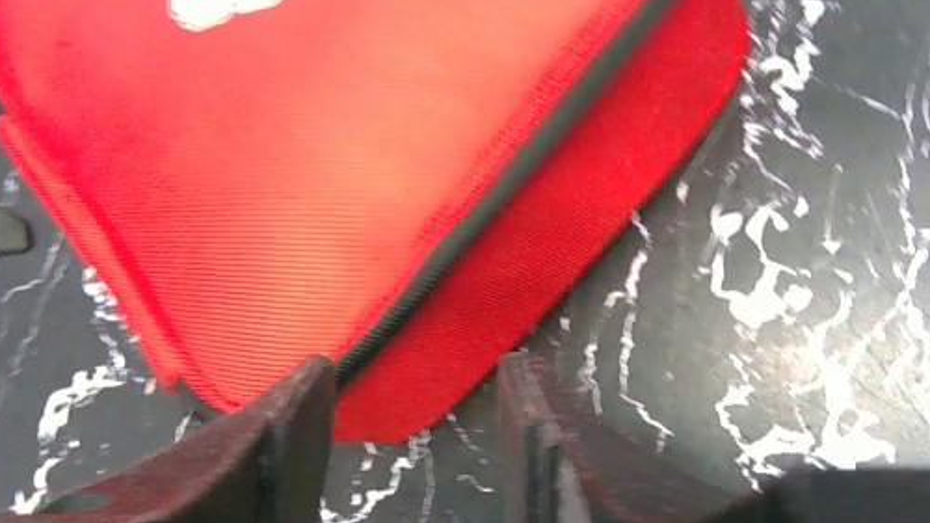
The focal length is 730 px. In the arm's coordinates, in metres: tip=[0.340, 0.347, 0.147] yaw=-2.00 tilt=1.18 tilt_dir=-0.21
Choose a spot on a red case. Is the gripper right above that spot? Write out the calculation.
Red case: at (339, 92)
Where the gripper would land: (592, 409)
Gap right in the image ~ -0.041 m
Gap up in the image ~ 0.084 m
Image right, in the arm's axes = (cos(yaw), sin(yaw)) = (cos(-2.00), sin(-2.00)) = (-0.416, -0.909)
Image up, in the arm's axes = (-sin(yaw), cos(yaw)) = (0.909, -0.416)
Move = gap right * image right + gap up * image up = -0.041 * (-0.416, -0.909) + 0.084 * (0.909, -0.416) = (0.093, 0.002) m
Target = tip + move = (0.340, 0.347) + (0.093, 0.002) = (0.433, 0.349) m
Length of the move = sqrt(0.093**2 + 0.002**2) = 0.093 m
Lined up (within 0.02 m)? 0.093 >= 0.02, so no
